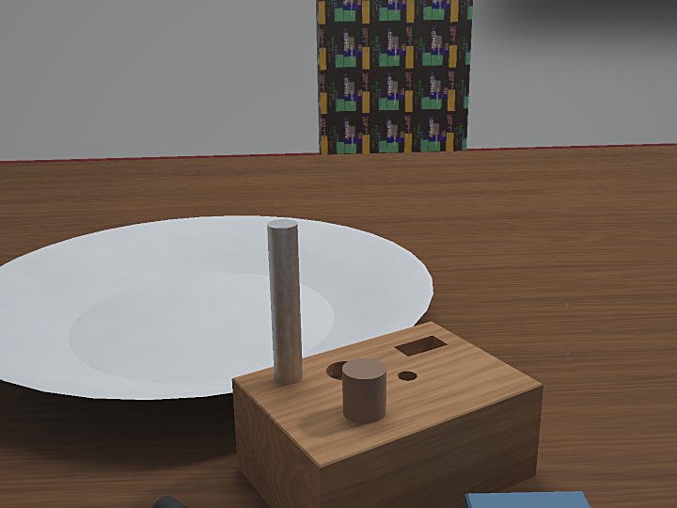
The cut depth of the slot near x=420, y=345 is 6 millimeters.
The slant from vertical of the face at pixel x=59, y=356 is 71°.
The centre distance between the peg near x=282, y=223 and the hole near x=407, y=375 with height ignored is 41 millimeters.
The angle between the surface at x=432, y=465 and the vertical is 0°.
